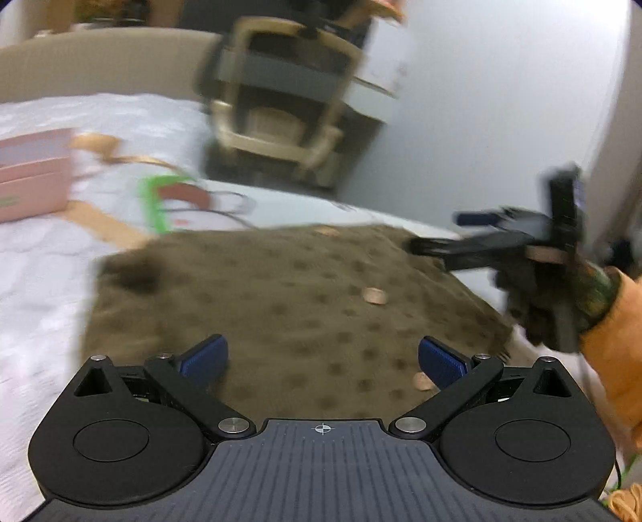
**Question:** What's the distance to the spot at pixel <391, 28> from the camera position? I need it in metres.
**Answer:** Depth: 1.260 metres.

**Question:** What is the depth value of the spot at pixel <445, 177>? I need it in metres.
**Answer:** That's 1.108 metres.

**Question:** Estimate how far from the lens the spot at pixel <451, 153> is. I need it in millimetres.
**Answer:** Estimated at 1070 millimetres.

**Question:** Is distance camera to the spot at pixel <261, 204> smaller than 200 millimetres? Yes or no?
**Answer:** No

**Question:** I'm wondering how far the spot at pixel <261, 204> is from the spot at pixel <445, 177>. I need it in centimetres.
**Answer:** Close to 98.5 centimetres.

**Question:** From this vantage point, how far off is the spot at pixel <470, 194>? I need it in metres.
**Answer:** 0.987 metres, roughly.

